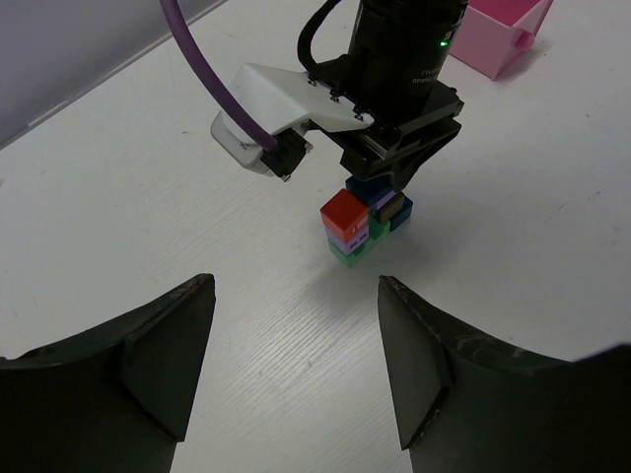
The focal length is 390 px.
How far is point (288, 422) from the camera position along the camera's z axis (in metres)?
0.352

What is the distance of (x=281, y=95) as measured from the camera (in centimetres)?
19.9

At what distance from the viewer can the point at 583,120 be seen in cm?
42.9

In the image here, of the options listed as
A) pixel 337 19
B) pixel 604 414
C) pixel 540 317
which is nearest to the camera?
pixel 604 414

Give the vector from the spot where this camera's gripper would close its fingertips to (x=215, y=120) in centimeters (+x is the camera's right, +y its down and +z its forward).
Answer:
(-4.5, -8.2, 6.1)

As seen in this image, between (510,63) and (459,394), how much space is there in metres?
0.514

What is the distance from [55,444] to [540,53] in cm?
58.7

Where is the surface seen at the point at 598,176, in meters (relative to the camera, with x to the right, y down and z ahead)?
(0.305, -0.067, 0.402)

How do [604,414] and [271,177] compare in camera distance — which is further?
[271,177]

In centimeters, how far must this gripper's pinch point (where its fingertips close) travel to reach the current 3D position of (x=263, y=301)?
25.7

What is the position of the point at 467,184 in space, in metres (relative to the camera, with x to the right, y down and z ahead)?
(0.173, -0.060, 0.418)

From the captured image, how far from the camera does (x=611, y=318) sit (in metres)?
0.348

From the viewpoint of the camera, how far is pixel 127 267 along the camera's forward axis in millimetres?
436

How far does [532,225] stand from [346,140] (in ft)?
0.860

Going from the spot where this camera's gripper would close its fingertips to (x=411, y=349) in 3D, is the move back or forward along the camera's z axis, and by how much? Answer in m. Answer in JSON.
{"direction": "back", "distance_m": 0.051}

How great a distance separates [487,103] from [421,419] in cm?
45.6

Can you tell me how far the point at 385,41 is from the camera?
20.9cm

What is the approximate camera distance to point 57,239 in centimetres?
46.5

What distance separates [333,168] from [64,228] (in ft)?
1.100

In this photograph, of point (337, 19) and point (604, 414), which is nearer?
point (604, 414)

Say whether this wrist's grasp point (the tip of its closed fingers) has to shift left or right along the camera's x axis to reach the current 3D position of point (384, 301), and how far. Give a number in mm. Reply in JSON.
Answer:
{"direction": "right", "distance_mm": 32}

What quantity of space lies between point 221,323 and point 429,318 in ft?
1.076

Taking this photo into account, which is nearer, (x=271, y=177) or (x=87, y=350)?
(x=87, y=350)

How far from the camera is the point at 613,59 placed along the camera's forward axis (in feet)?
1.489

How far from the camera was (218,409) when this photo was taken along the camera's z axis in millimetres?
364

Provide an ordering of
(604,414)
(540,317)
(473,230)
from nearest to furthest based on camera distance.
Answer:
(604,414)
(540,317)
(473,230)

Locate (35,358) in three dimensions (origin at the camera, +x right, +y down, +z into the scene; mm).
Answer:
(-50, 22, 70)
